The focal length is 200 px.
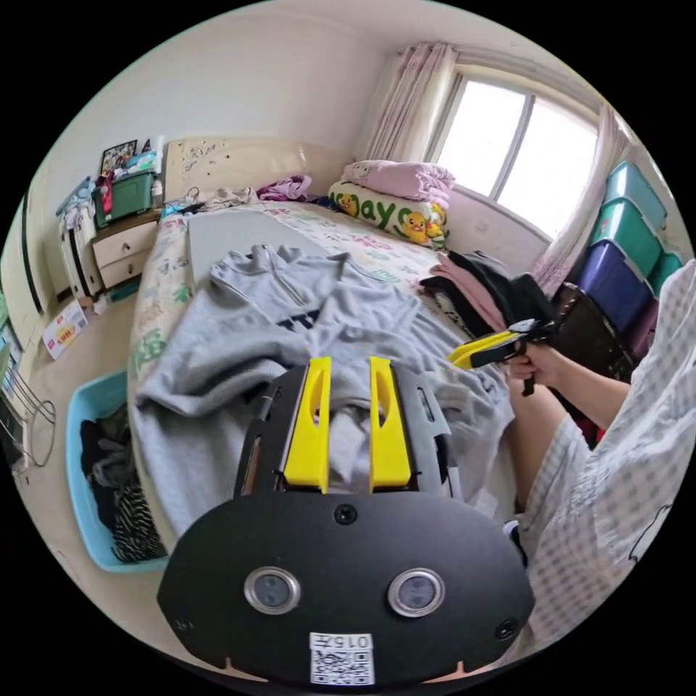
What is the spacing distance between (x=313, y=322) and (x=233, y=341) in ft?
0.520

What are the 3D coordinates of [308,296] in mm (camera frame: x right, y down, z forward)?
(-91, -129, 436)

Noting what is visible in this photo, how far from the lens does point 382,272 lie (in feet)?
2.297

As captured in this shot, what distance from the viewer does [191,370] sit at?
0.737ft

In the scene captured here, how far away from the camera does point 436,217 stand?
1.189 meters

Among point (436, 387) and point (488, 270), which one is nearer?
point (436, 387)

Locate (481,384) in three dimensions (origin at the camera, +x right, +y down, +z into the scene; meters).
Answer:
(0.277, 0.062, 0.376)

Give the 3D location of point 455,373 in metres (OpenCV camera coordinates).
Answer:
(0.217, 0.036, 0.383)

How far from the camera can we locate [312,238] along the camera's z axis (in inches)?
31.23

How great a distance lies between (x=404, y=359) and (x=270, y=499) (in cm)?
35.3

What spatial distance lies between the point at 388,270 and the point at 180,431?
0.779 metres

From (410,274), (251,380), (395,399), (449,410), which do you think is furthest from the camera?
(410,274)

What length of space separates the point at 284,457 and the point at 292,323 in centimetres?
32.6

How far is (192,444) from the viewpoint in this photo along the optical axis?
19.0 cm

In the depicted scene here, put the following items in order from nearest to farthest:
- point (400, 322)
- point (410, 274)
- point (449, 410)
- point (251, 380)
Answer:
point (251, 380) < point (449, 410) < point (400, 322) < point (410, 274)

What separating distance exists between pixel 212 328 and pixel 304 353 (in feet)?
0.632

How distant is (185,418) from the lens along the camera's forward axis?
0.207 metres

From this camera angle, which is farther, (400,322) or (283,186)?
(283,186)

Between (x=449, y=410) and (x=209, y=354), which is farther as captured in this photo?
(x=449, y=410)

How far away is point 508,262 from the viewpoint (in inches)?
49.08

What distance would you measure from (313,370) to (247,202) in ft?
5.746

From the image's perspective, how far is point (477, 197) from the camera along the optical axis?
4.116ft

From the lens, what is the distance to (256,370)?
23.0 centimetres
